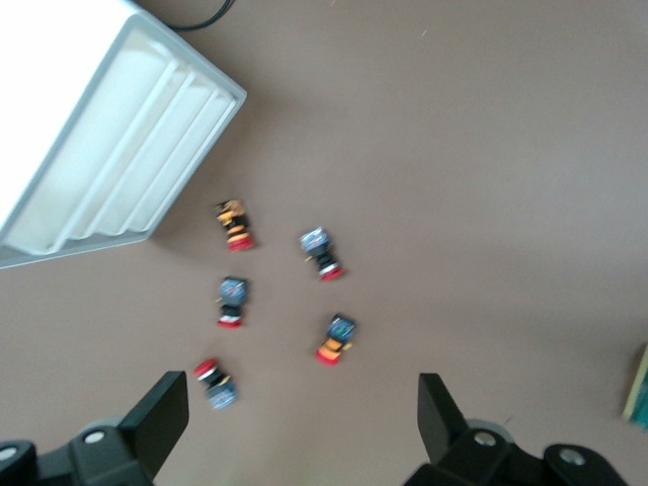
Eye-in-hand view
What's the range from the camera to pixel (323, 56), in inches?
It's about 22.7 inches away.
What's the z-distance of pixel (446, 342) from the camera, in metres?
Estimated at 0.612 metres.
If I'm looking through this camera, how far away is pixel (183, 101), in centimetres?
Somewhere near 48.4 centimetres.
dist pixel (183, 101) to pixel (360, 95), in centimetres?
Looks like 25.1 centimetres.
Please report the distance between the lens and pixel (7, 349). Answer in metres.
That's 0.706 metres.
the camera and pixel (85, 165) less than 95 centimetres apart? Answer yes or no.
yes
